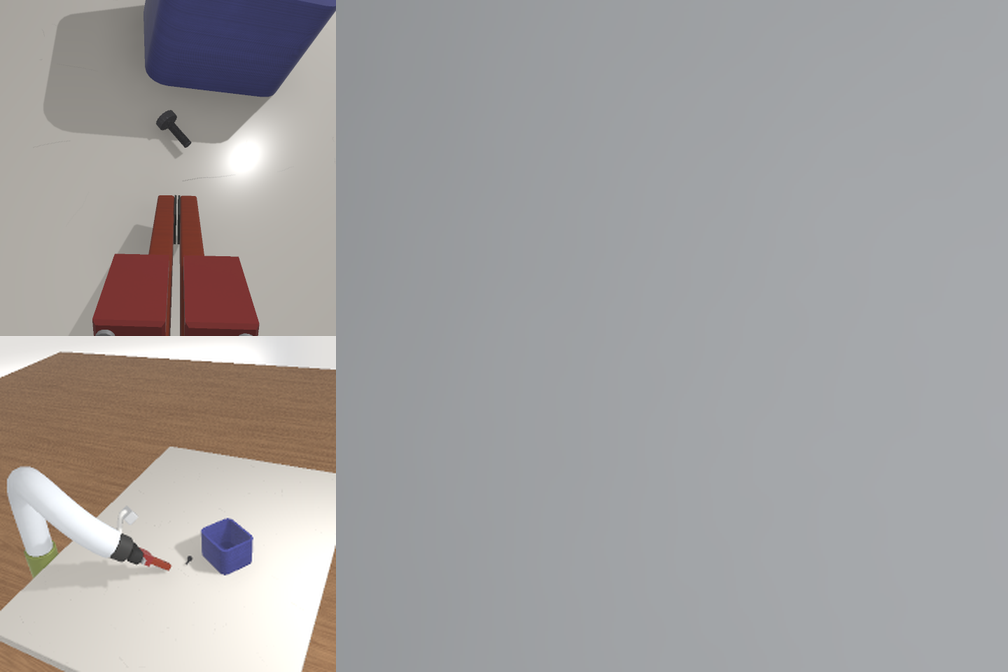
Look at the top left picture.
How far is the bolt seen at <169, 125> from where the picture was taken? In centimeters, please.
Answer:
20.8
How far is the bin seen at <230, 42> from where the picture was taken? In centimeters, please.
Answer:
20.6
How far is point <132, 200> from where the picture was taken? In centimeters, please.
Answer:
18.6
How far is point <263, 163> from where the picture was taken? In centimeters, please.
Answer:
22.1
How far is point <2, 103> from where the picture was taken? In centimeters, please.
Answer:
19.9
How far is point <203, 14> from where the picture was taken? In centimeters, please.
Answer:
18.8
